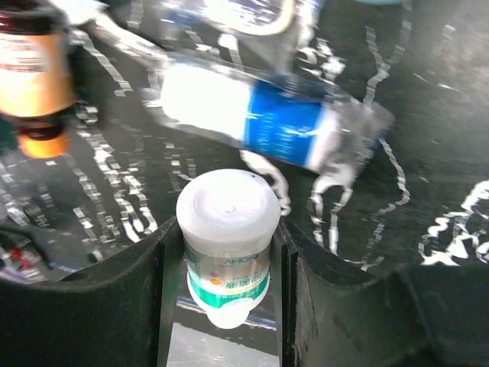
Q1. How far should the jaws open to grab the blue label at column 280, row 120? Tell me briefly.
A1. Somewhere near 3.1 centimetres.

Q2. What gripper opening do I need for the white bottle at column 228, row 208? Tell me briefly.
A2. Just about 3.7 centimetres.

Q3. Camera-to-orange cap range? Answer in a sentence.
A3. The depth is 21.2 centimetres.

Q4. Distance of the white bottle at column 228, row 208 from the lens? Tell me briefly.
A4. 12.6 centimetres from the camera.

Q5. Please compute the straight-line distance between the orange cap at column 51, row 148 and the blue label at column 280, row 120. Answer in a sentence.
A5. The distance is about 17.3 centimetres.

